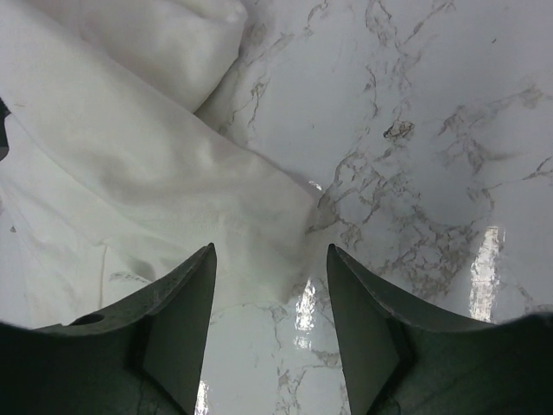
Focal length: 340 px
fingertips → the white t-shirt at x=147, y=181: 7.5 centimeters
